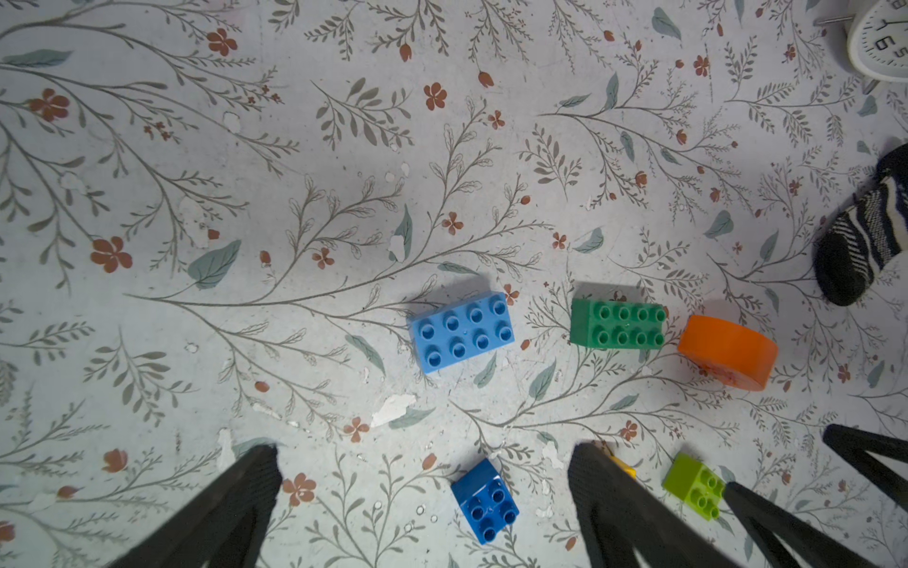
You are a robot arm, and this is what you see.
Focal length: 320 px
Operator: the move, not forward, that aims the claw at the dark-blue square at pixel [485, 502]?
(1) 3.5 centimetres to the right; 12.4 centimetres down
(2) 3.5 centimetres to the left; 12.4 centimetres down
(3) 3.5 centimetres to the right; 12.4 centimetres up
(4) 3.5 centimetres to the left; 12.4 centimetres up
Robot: (1) 3.5 centimetres to the right; 12.4 centimetres down
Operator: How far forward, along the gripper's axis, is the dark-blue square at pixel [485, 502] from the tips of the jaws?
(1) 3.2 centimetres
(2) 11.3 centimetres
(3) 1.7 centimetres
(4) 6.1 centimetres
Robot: (4) 6.1 centimetres
